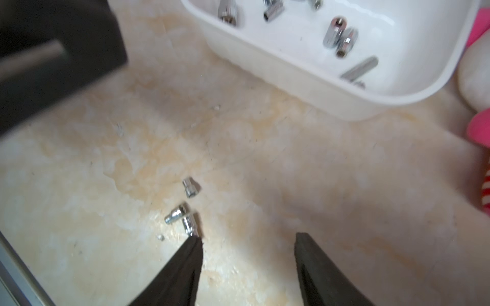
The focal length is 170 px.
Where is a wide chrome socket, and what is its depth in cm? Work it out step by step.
Pixel: (230, 18)
Opposite edges: (218, 12), (237, 13)
Size in pixels = sqrt((237 - 218)^2 + (13 - 12)^2) = 19 px
Physical size ≈ 2.3 cm
Distance = focal length * physical size / size in pixels = 170 * 2.3 / 19 = 20.6 cm
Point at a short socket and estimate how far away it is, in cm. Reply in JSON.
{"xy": [337, 27], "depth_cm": 18.8}
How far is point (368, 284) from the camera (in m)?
0.155
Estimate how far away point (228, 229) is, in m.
0.174
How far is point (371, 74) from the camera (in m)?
0.198
